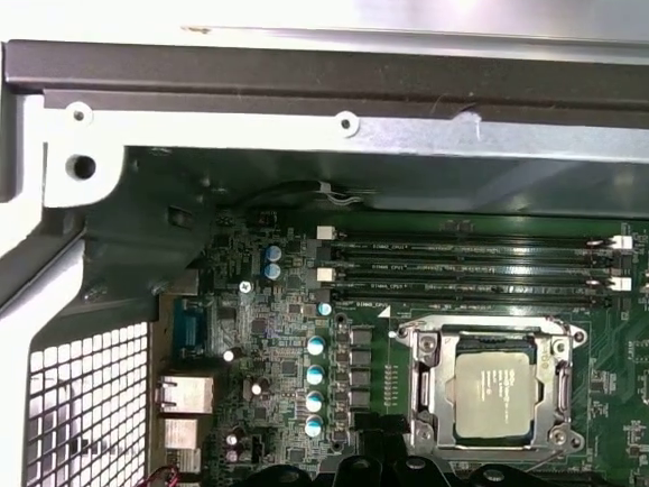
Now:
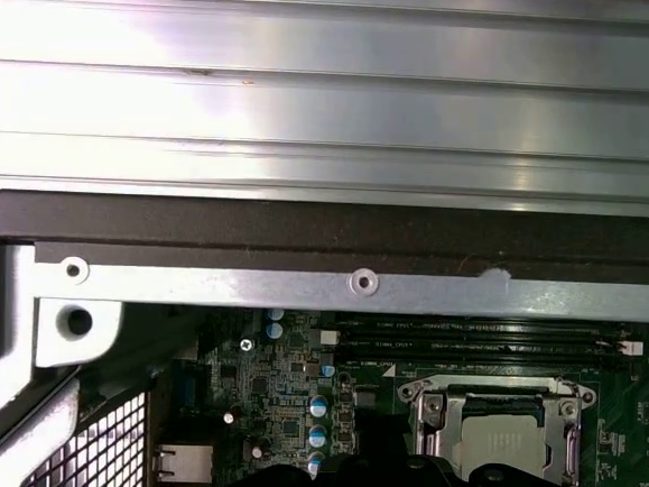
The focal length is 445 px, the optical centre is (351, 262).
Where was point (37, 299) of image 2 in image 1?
[46, 143]
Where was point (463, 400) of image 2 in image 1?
[456, 337]
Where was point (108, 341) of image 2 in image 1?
[112, 183]
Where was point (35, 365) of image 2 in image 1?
[44, 205]
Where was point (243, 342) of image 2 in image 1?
[242, 284]
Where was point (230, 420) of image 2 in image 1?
[230, 358]
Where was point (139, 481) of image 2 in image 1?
[142, 408]
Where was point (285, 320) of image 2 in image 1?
[283, 262]
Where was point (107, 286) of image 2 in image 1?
[110, 130]
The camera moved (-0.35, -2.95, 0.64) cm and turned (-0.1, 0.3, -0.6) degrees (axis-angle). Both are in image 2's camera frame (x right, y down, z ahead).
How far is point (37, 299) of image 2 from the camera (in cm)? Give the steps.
Match in image 1: (46, 143)
Lens distortion: small
Without the rotation = (46, 143) rotated by (0.1, -0.3, 0.6) degrees = (44, 139)
Parallax in y = 139 - 299 = -160 px
Pixels from centre = 139 - 262 = -123 px
Depth = (focal length * move down - pixels from centre * move ahead) / parallax = (445 * (-2.95) - (-123) * 0.64) / (-160) = (-1312.75 - (-78.72)) / (-160) = -1234.03 / (-160) = 7.7 cm
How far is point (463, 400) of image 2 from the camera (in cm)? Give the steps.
Match in image 1: (456, 337)
Lens distortion: small
Without the rotation = (456, 337) rotated by (0.1, -0.3, 0.6) degrees = (453, 337)
Parallax in y = 337 - 400 = -63 px
Pixels from centre = 337 - 262 = 75 px
Depth = (focal length * move down - pixels from centre * move ahead) / parallax = (445 * (-2.95) - 75 * 0.64) / (-63) = (-1312.75 - 48) / (-63) = -1360.75 / (-63) = 21.6 cm
